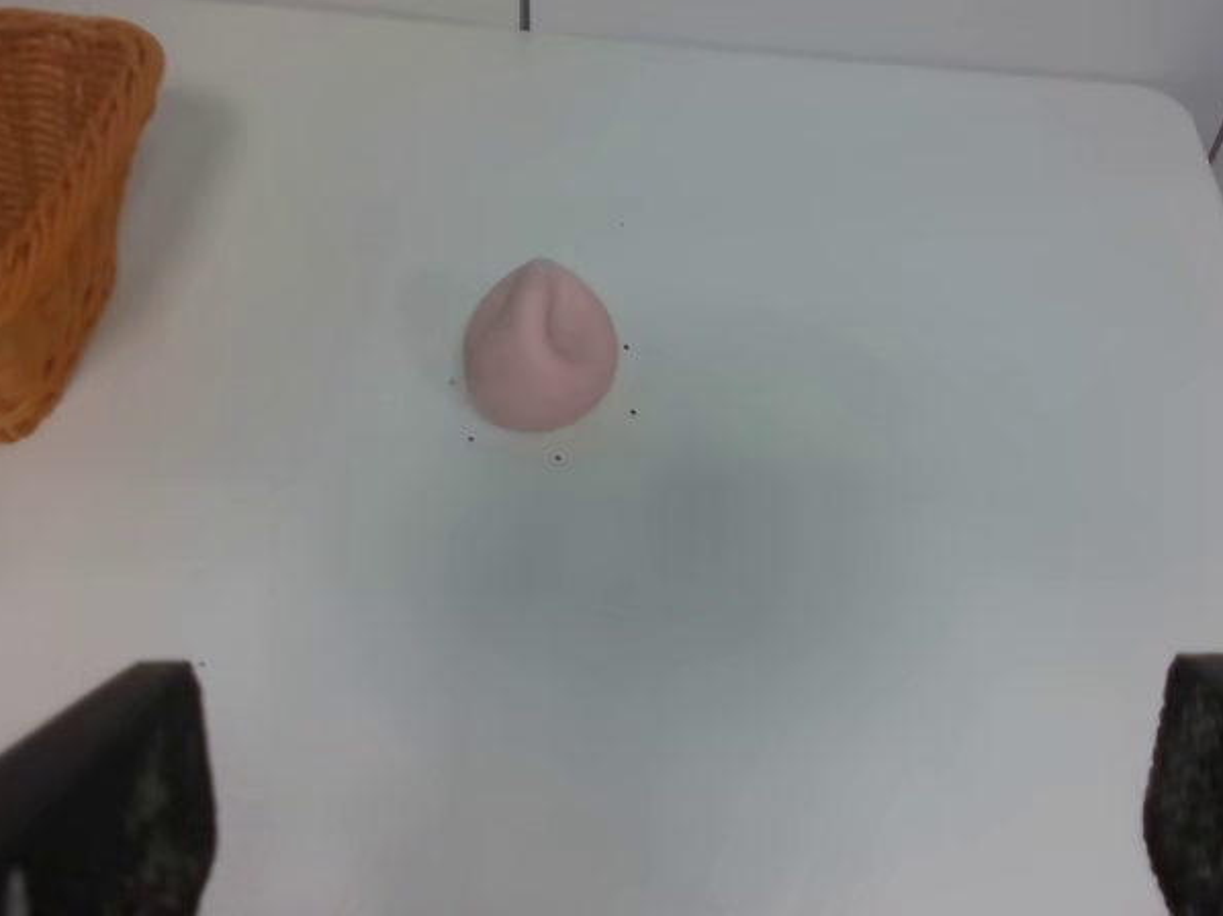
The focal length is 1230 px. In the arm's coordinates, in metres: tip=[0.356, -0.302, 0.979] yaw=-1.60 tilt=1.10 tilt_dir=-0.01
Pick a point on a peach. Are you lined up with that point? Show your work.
Peach: pixel (540, 344)
Where the gripper would land if lowered straight down: below the picture
Gap right in the picture ≈ -0.049 m
Gap up in the picture ≈ 0.282 m
Picture right, in the arm's axes = (cos(yaw), sin(yaw)) = (cos(-1.60), sin(-1.60)) = (-0.029, -1.000)
Picture up, in the arm's axes = (-sin(yaw), cos(yaw)) = (1.000, -0.029)
Move = gap right × picture right + gap up × picture up = -0.049 × (-0.029, -1.000) + 0.282 × (1.000, -0.029) = (0.283, 0.041) m
New position = tip + move = (0.356, -0.302) + (0.283, 0.041) = (0.639, -0.261) m
Length of the move = √(0.283² + 0.041²) = 0.286 m
Lined up (within 0.02 m)? 0.286 ≥ 0.02, so no
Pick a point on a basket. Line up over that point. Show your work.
Basket: pixel (48, 203)
Where the gripper would land if lowered straight down: below the picture
Gap right in the picture ≈ -0.223 m
Gap up in the picture ≈ 0.303 m
Picture right, in the arm's axes = (cos(yaw), sin(yaw)) = (cos(-1.60), sin(-1.60)) = (-0.029, -1.000)
Picture up, in the arm's axes = (-sin(yaw), cos(yaw)) = (1.000, -0.029)
Move = gap right × picture right + gap up × picture up = -0.223 × (-0.029, -1.000) + 0.303 × (1.000, -0.029) = (0.309, 0.214) m
New position = tip + move = (0.356, -0.302) + (0.309, 0.214) = (0.665, -0.088) m
Length of the move = √(0.309² + 0.214²) = 0.376 m
Lined up already (within 0.02 m)? 0.376 ≥ 0.02, so no
